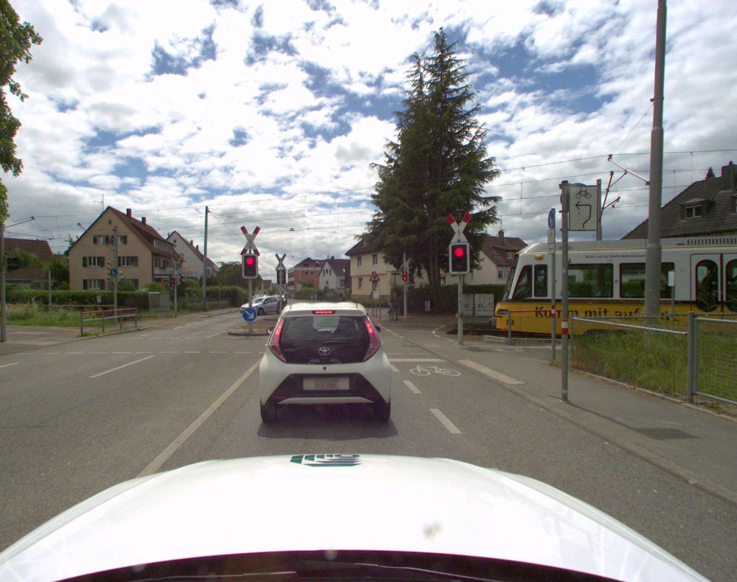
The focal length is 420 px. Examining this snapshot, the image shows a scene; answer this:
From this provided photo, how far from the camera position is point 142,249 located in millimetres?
51210

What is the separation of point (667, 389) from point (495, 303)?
408 inches

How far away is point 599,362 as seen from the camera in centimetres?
827

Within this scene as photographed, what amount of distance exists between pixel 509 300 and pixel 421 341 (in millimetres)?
3958

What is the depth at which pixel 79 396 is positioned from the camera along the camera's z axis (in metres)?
6.06

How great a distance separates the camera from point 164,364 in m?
9.30

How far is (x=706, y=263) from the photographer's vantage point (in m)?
14.9

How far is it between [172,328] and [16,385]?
14228mm

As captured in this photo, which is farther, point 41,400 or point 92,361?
point 92,361

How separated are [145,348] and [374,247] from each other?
18.1m

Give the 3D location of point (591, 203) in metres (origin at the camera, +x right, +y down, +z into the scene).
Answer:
(3.07, -1.22, 6.37)

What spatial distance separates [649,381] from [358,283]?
5051 centimetres

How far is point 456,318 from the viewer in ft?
86.1

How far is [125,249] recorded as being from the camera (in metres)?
50.7

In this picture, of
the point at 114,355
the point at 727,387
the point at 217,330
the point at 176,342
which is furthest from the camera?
the point at 217,330

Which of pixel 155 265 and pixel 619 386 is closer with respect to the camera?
pixel 619 386

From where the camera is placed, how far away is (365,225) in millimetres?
29746

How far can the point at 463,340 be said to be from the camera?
16.2m

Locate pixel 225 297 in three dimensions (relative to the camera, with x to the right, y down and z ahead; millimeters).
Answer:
(-18715, 873, 52870)

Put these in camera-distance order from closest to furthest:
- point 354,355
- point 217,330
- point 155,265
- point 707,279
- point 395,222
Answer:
point 354,355, point 707,279, point 217,330, point 395,222, point 155,265

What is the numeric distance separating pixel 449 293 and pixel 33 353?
22524 millimetres

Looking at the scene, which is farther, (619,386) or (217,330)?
(217,330)

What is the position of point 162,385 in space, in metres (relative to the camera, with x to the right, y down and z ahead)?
(-3.65, 1.63, 7.05)
